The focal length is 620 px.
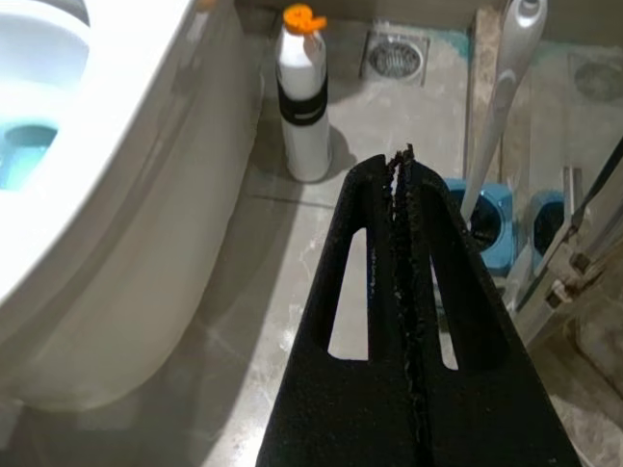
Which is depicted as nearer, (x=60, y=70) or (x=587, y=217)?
(x=587, y=217)

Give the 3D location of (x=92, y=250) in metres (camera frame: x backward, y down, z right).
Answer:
(-0.431, 0.011, -0.148)

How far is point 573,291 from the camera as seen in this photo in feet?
1.597

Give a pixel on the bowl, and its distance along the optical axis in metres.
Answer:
[144, 4], 0.465 metres

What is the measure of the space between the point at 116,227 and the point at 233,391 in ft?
1.137

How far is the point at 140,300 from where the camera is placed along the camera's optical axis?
640mm

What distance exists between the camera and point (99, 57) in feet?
1.453

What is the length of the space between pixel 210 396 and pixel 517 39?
1.701ft

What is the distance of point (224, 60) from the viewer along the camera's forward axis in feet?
2.222

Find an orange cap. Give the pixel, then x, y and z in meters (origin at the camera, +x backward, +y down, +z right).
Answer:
(300, 18), at (-0.640, -0.224, -0.010)

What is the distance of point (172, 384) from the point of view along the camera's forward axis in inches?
29.25

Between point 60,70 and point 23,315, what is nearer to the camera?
point 23,315

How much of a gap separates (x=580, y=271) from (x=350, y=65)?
1.989 feet

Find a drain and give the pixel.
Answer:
(392, 55)

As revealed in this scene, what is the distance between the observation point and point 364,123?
2.989ft

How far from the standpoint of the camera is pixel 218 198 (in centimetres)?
78.0

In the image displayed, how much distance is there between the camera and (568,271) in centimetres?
46.3

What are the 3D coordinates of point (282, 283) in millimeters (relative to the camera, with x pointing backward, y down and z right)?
(-797, 62, -35)

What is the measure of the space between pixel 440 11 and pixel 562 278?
614 millimetres

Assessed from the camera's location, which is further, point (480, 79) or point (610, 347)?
point (480, 79)
